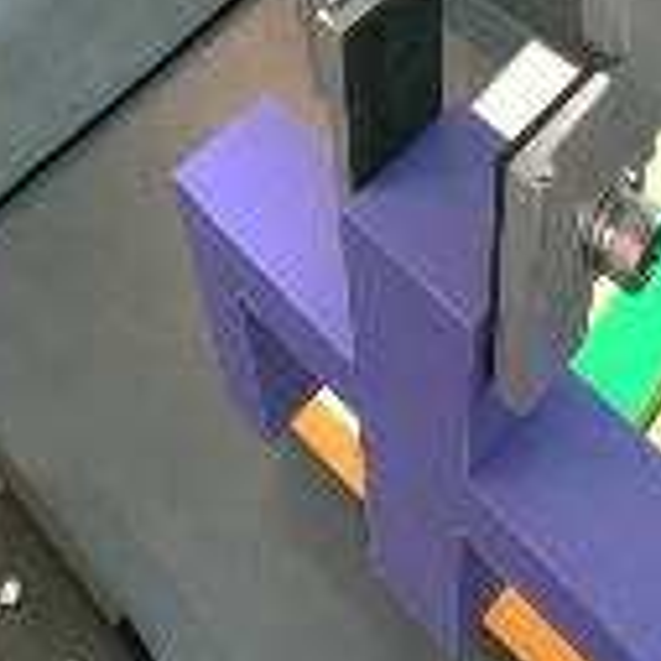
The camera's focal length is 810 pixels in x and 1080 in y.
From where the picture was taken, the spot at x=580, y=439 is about 159 millimetres away.
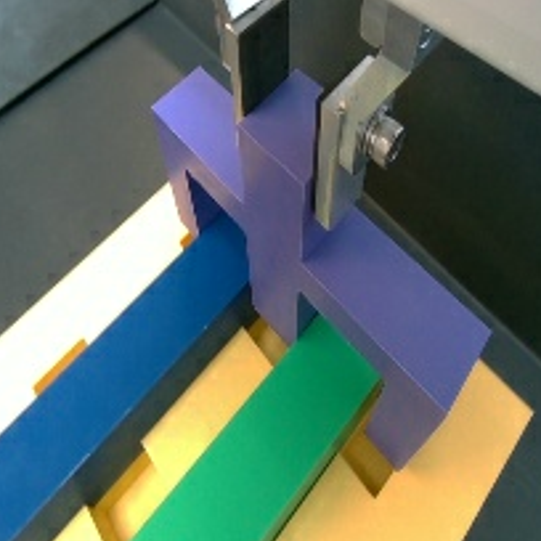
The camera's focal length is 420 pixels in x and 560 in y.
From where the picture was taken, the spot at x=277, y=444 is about 184 millimetres away.
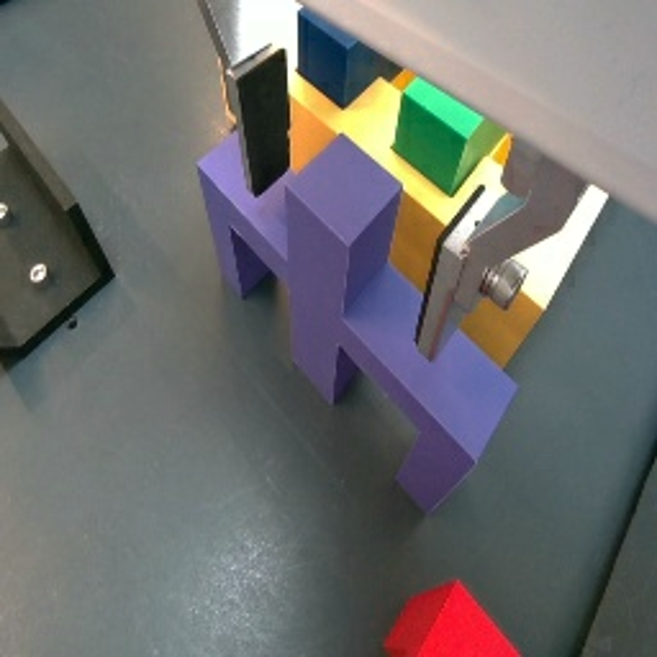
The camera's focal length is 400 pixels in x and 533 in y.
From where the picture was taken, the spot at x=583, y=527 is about 195 millimetres away.
